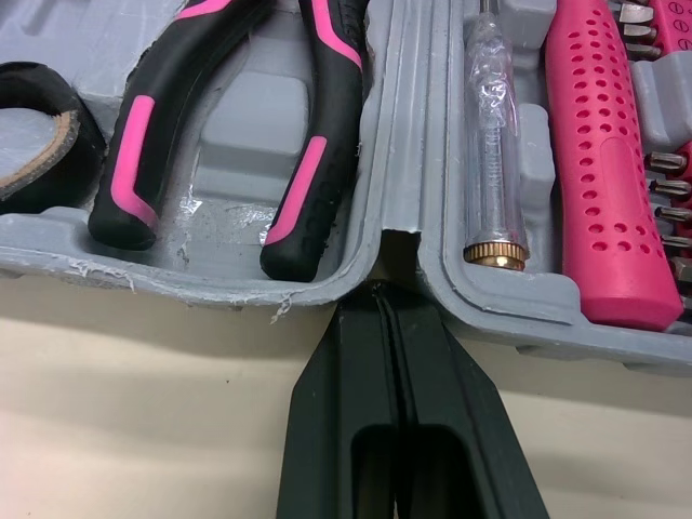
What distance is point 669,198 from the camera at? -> about 104 millimeters
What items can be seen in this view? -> Grey tool case, black and pink pliers, black tape roll, clear-handled screwdriver, pink handle, metal bits, black gripper
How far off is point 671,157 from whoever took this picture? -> about 104 millimeters
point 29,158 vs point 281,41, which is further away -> point 281,41
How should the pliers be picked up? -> By their padded handles
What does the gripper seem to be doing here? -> Reaching toward an open tool kit
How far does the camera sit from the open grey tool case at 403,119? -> about 95 millimeters
